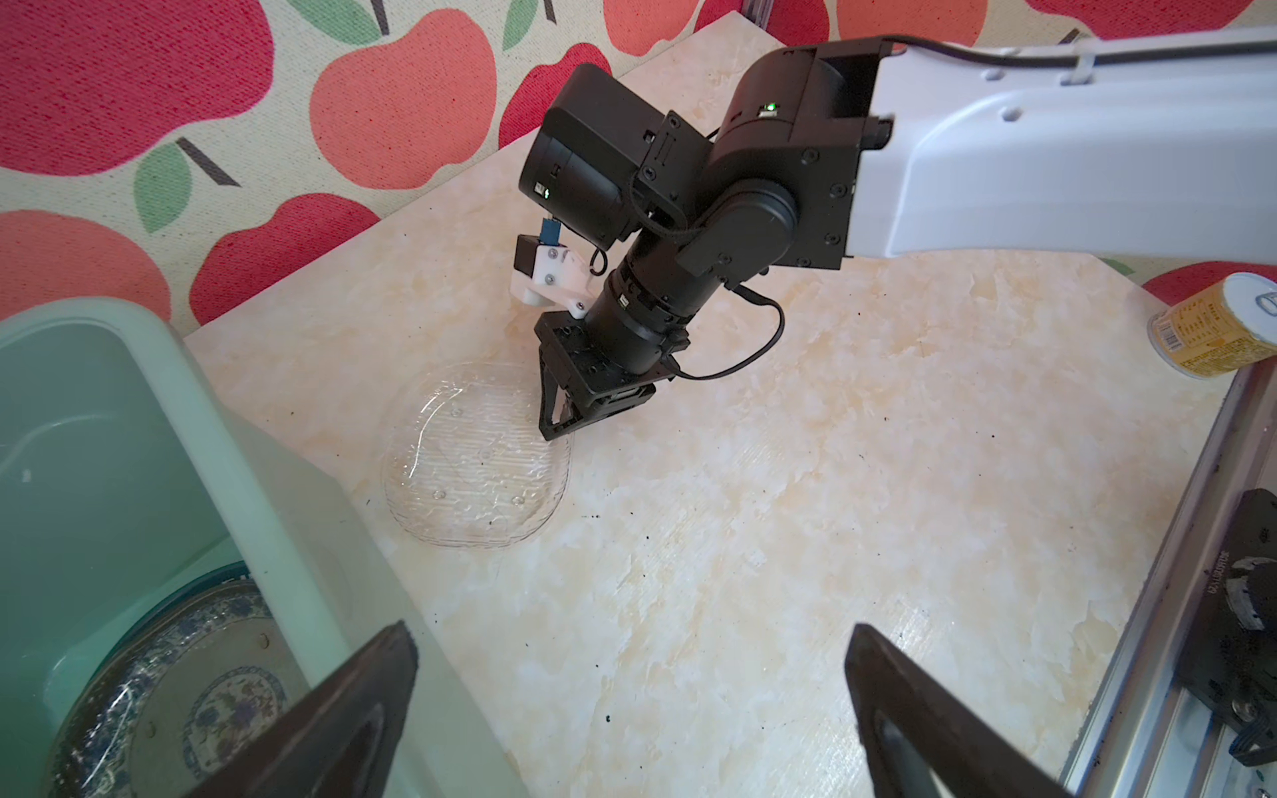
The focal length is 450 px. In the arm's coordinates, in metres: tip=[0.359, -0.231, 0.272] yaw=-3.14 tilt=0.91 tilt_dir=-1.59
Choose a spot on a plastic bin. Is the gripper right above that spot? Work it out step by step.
Plastic bin: at (227, 442)
Going straight down, the gripper lands at: (615, 628)
Gap right in the image ≈ -0.154 m
Gap up in the image ≈ 0.064 m
Image right, in the arm's axes = (cos(yaw), sin(yaw)) = (cos(-3.14), sin(-3.14)) = (-1.000, -0.002)
Image up, in the arm's axes = (-sin(yaw), cos(yaw)) = (0.002, -1.000)
Move = gap right * image right + gap up * image up = -0.154 * (-1.000, -0.002) + 0.064 * (0.002, -1.000) = (0.154, -0.064) m
Target = tip + move = (0.359, -0.231) + (0.154, -0.064) = (0.513, -0.295) m
Length of the move = sqrt(0.154^2 + (-0.064)^2) = 0.167 m
Lined up (within 0.02 m)? 0.167 >= 0.02, so no
